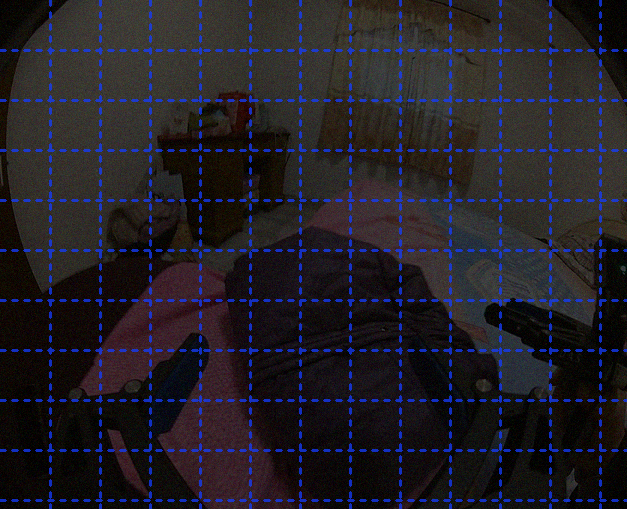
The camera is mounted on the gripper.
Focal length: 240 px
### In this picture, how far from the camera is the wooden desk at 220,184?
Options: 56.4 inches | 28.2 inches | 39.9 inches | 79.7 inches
56.4 inches

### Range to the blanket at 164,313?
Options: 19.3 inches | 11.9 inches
11.9 inches

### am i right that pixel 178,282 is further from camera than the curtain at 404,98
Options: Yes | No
No

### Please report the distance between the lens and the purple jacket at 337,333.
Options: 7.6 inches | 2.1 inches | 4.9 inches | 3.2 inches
7.6 inches

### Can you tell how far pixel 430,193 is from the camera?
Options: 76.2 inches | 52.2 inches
76.2 inches

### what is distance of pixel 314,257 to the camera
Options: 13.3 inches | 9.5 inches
9.5 inches

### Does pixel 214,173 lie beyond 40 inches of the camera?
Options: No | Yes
Yes

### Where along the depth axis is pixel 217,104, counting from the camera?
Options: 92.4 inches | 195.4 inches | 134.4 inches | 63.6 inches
63.6 inches

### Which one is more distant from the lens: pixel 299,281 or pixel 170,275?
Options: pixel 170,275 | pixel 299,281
pixel 170,275

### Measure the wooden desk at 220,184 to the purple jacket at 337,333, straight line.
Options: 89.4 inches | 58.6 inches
58.6 inches

